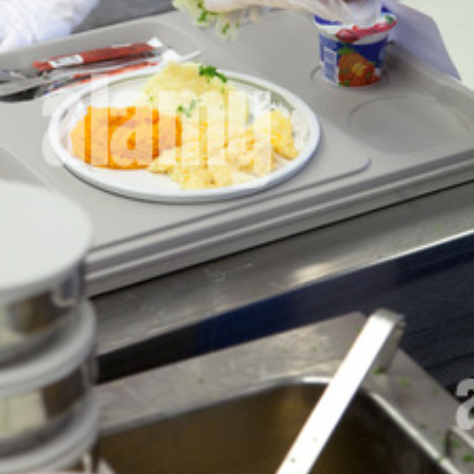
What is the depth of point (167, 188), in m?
2.12
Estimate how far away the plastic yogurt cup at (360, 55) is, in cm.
222.2
